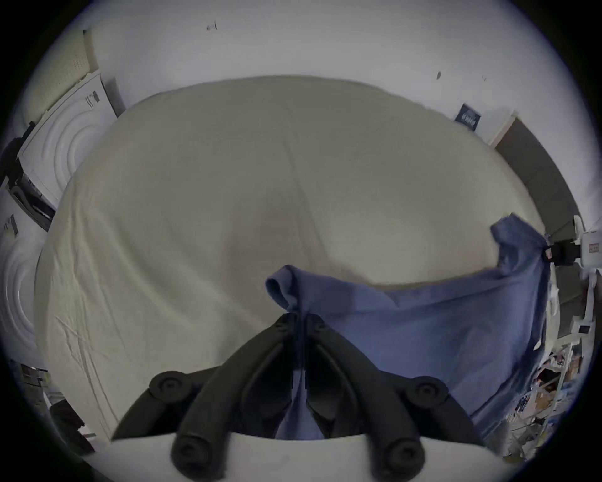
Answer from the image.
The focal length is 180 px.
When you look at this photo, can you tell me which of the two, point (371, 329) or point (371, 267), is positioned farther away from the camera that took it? point (371, 267)
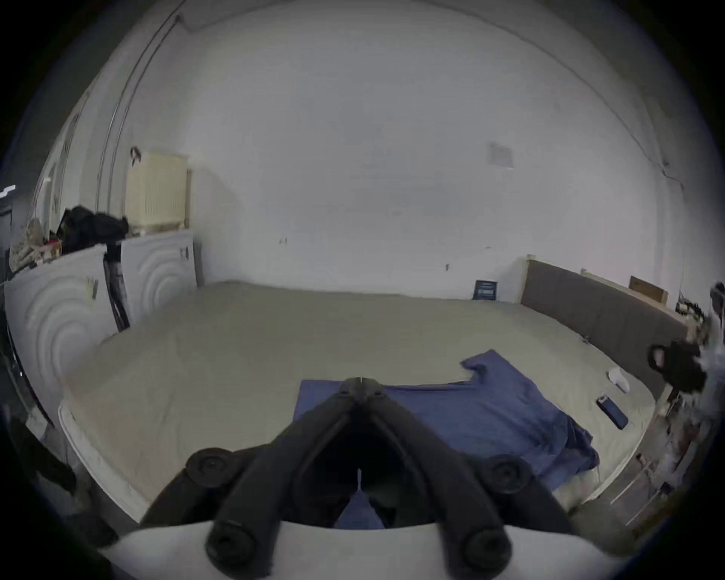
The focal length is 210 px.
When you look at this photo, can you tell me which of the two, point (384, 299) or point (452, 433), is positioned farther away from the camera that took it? point (384, 299)
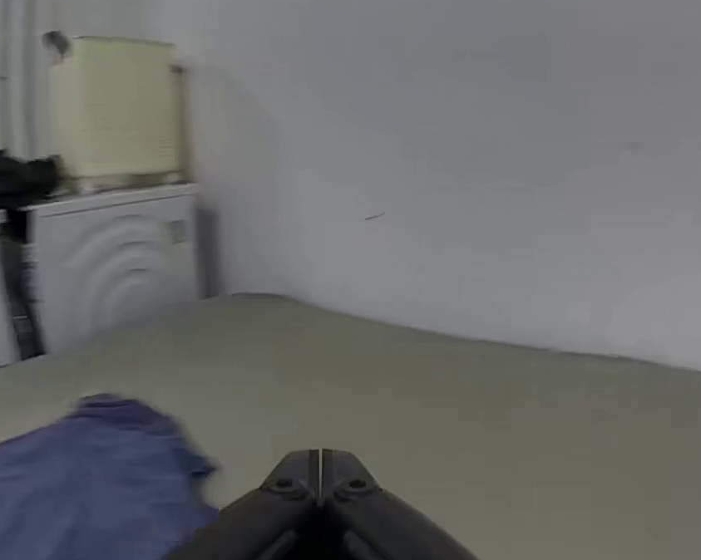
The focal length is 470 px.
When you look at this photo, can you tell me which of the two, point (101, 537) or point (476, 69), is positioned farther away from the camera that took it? point (476, 69)
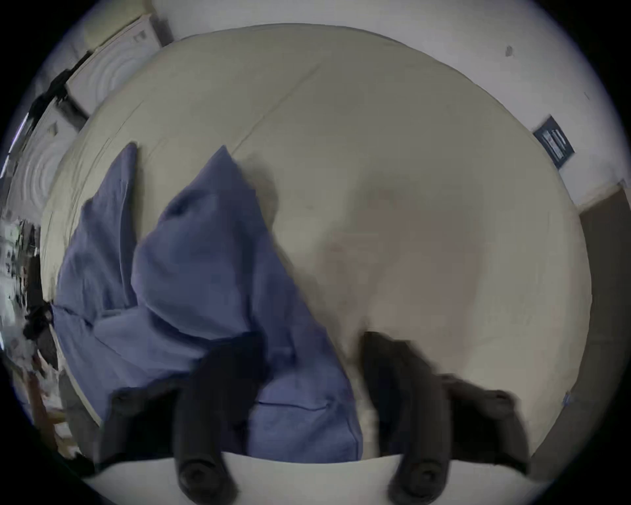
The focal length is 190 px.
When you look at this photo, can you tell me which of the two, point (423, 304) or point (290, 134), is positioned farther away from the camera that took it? point (290, 134)
